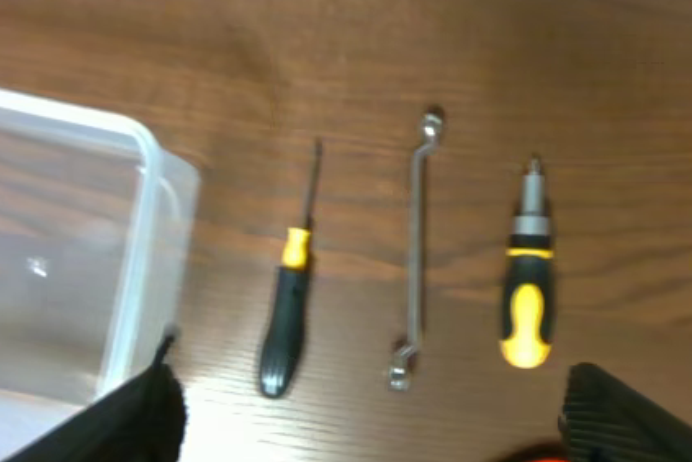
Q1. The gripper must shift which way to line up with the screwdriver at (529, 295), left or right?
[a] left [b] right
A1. b

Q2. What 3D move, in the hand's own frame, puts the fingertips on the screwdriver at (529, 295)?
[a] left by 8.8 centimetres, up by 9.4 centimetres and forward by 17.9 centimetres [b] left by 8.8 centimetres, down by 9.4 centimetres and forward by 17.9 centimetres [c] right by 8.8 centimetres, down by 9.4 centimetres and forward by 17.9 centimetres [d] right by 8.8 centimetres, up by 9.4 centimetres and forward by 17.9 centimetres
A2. c

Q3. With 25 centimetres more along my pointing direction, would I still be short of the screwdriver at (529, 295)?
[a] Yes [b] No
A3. b

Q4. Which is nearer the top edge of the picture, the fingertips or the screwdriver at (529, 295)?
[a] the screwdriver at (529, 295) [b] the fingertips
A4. a

